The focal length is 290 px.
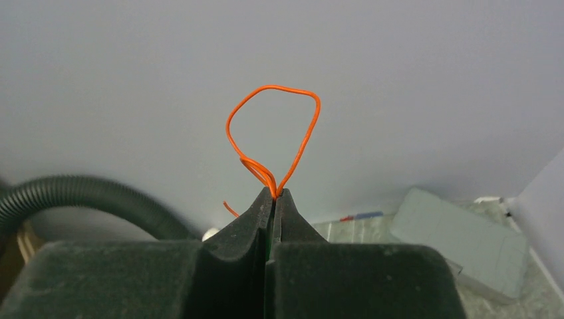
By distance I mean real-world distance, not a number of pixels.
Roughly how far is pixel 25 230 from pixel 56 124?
184 millimetres

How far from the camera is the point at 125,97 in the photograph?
327mm

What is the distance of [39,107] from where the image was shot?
0.33m

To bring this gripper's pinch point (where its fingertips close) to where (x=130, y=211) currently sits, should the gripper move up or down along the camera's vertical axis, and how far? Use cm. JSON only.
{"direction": "down", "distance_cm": 6.4}

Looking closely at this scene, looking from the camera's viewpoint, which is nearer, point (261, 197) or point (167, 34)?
point (261, 197)

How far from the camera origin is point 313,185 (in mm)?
487

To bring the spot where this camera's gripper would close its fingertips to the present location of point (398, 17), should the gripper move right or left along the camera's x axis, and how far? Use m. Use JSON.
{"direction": "right", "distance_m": 0.115}

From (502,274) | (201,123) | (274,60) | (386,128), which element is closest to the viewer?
(274,60)

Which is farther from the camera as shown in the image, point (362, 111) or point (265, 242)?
point (362, 111)

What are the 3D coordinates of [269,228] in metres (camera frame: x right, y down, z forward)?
(-0.006, 0.023, 0.092)

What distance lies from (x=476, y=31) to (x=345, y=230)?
379 millimetres

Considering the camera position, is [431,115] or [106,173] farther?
[106,173]

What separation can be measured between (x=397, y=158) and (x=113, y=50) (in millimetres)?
399

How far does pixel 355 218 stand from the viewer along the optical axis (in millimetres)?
562

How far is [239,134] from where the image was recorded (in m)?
0.39

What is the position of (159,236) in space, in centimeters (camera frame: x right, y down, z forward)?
(-21.8, 13.3, 48.8)

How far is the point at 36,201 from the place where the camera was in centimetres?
38.9

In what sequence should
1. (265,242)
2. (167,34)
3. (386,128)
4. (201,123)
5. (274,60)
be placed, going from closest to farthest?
(265,242) → (167,34) → (274,60) → (201,123) → (386,128)

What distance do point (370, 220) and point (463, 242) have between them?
155mm

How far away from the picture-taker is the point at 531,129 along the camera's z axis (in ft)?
1.36

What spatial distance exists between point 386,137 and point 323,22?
0.20 meters

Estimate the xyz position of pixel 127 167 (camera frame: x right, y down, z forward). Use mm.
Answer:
(-233, 14, 418)

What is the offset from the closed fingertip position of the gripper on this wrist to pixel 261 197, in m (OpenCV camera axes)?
(-0.006, -0.001, -0.022)

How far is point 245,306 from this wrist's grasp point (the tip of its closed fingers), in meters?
0.09

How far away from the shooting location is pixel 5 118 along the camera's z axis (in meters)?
0.34

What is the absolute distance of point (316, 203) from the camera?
1.745 ft

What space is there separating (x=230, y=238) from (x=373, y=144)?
0.37 meters
